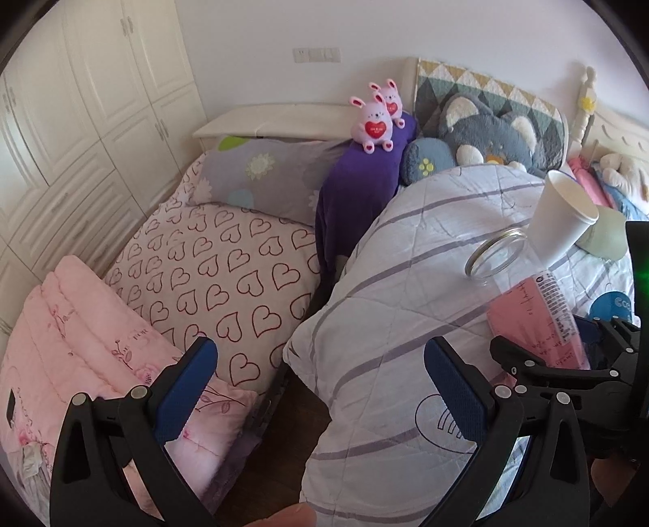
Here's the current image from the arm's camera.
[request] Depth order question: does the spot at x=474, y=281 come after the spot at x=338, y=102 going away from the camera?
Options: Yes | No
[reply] No
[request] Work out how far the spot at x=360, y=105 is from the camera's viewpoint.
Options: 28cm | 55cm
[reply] 55cm
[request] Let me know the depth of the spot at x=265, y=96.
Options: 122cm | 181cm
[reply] 122cm
